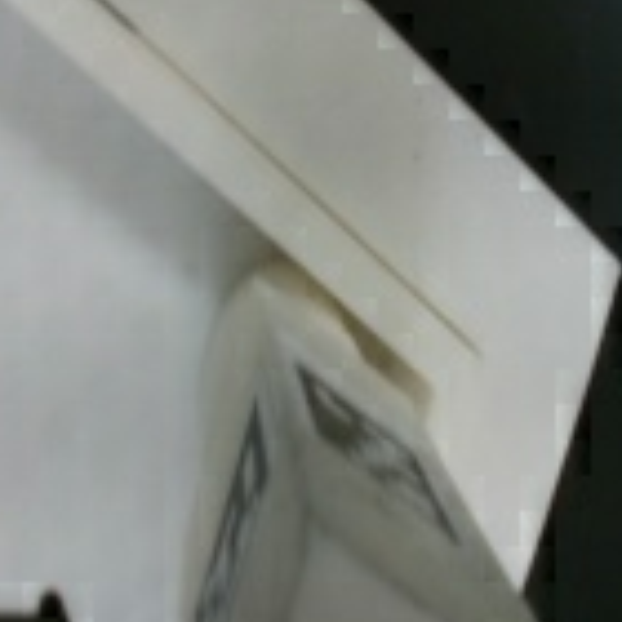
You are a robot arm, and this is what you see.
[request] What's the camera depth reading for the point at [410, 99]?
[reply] It's 122 mm away.
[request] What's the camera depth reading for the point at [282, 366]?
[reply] It's 81 mm away.
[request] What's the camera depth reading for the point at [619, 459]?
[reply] It's 169 mm away.
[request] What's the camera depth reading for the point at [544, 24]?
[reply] It's 153 mm away.
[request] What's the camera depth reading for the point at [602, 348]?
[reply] It's 165 mm away.
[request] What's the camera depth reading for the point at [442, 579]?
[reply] It's 72 mm away.
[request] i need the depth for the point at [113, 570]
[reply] Looks like 153 mm.
